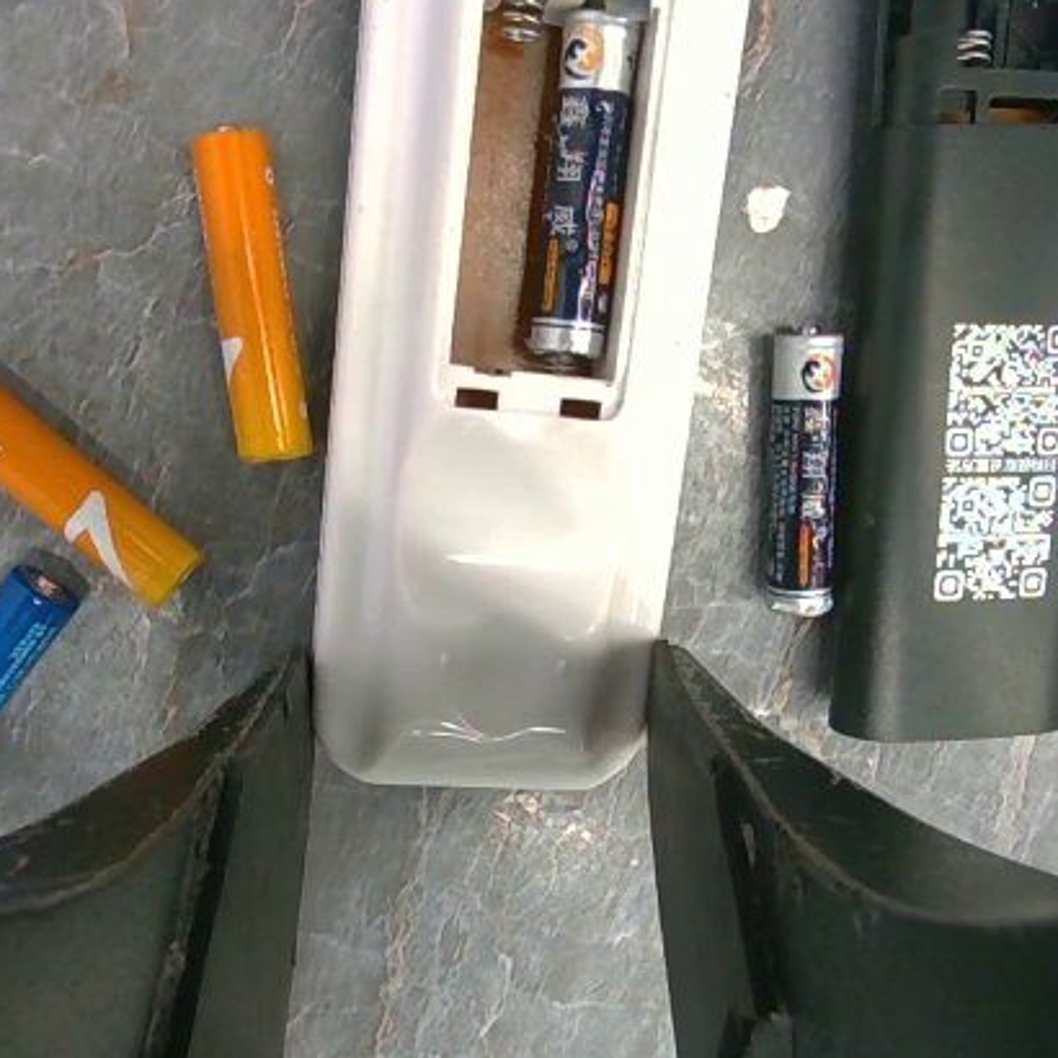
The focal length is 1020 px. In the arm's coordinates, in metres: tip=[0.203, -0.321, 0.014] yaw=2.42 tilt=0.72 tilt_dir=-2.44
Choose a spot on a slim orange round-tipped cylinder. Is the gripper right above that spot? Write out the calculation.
Slim orange round-tipped cylinder: at (233, 156)
Going straight down, the gripper lands at: (482, 679)
Error right in the picture ≈ -0.032 m
Error up in the picture ≈ 0.073 m
Picture right, in the arm's axes = (cos(yaw), sin(yaw)) = (cos(2.42), sin(2.42)) = (-0.751, 0.661)
Picture up, in the arm's axes = (-sin(yaw), cos(yaw)) = (-0.661, -0.751)
Move = error right * picture right + error up * picture up = -0.032 * (-0.751, 0.661) + 0.073 * (-0.661, -0.751) = (-0.024, -0.076) m
Goal = tip + move = (0.203, -0.321) + (-0.024, -0.076) = (0.179, -0.397) m
Length of the move = sqrt((-0.024)^2 + (-0.076)^2) = 0.080 m
Lined up (within 0.02 m)? 0.080 >= 0.02, so no
